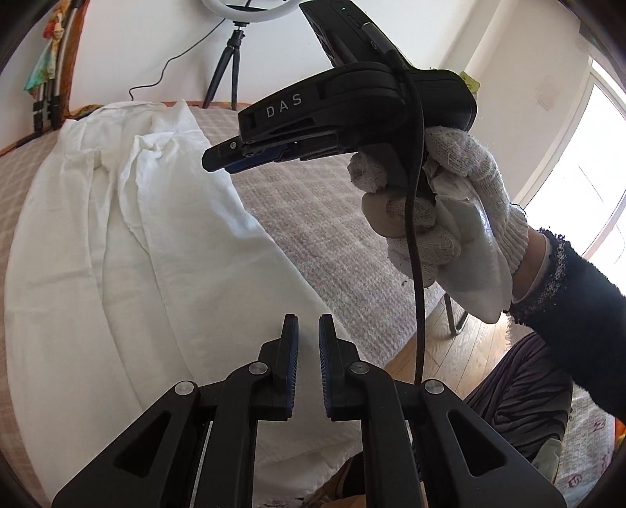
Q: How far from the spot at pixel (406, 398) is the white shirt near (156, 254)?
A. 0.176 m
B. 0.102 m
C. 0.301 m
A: A
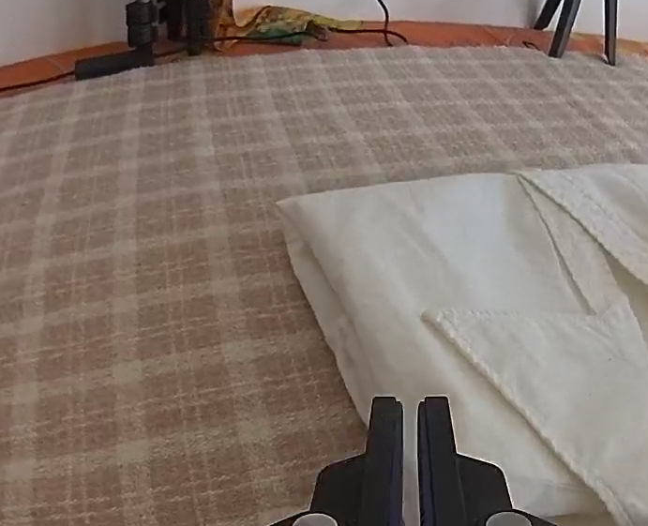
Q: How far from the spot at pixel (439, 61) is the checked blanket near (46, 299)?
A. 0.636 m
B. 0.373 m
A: B
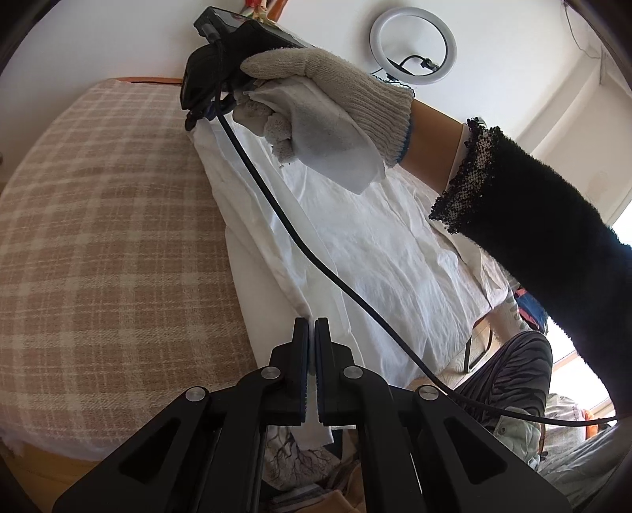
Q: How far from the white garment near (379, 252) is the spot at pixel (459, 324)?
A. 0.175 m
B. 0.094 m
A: A
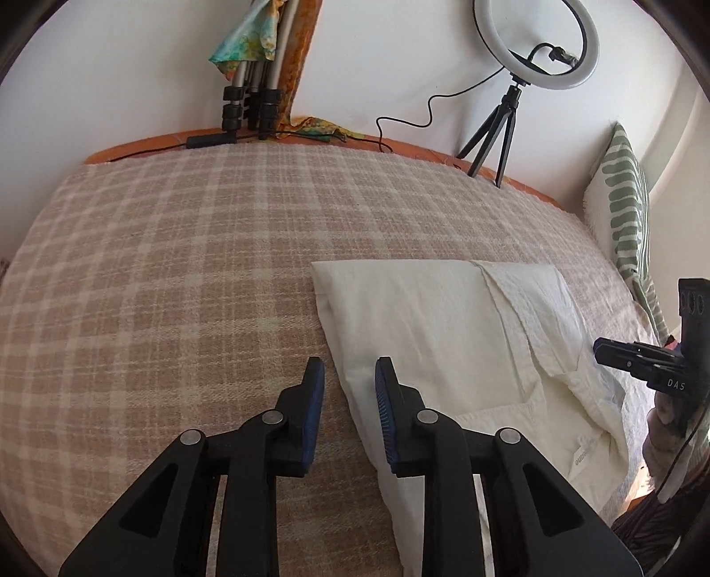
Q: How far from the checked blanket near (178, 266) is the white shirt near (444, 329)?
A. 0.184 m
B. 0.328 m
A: A
